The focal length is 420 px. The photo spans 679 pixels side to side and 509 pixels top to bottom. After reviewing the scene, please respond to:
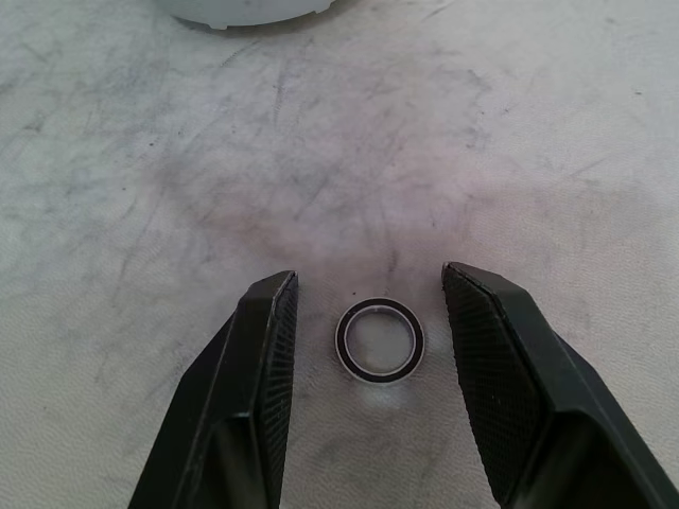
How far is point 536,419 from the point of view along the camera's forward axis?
0.059m

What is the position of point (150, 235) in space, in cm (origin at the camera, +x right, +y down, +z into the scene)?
(-4.8, -0.5, 10.9)

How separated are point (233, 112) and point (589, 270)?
10.6cm

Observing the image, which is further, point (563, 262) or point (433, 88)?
point (433, 88)

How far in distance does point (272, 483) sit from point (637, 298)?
9.0 centimetres

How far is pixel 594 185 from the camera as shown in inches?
4.36

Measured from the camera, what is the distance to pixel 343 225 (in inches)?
4.21

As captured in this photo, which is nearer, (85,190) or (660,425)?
(660,425)

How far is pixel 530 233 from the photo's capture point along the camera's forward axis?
105mm

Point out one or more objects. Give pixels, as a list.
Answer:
- small ring (379,338)

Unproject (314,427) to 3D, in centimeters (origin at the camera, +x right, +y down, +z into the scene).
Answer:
(-0.4, 3.6, 8.7)

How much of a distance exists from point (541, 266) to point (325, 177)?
2.33 inches

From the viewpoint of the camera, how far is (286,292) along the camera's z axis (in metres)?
0.097

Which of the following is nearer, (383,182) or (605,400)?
(605,400)

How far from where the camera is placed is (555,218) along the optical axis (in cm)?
10.6

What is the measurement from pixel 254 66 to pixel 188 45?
2.6 centimetres

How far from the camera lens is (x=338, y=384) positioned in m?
0.090

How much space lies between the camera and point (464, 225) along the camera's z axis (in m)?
0.107
